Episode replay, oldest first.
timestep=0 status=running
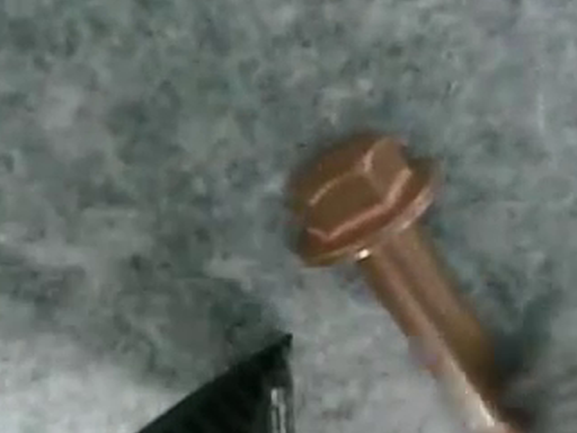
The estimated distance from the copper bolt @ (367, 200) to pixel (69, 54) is 4.1 cm.
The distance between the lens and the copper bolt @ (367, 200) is 10.3 cm.
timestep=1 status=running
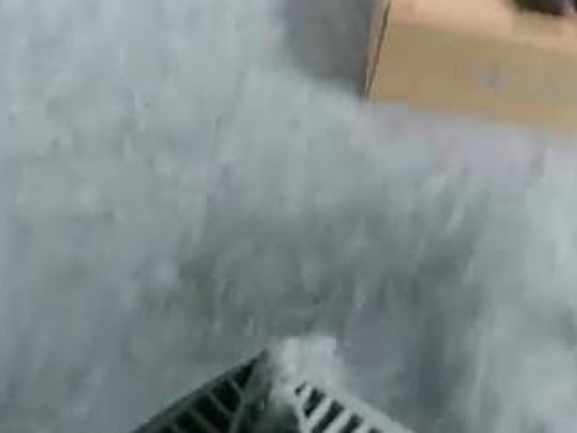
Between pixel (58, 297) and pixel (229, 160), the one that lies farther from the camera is pixel (229, 160).
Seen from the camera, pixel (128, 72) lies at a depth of 30.7 cm.
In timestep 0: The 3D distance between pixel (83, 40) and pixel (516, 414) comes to 7.9 cm.
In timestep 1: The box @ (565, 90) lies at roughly 30.4 cm from the camera.
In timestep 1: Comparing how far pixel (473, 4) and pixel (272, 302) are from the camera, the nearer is pixel (272, 302).
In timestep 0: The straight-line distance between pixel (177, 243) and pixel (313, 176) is 2.0 cm.
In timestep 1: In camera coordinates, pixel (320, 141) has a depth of 29.6 cm.
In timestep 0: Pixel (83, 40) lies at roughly 10.2 cm from the camera.
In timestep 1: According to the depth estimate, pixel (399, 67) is 30.1 cm from the camera.
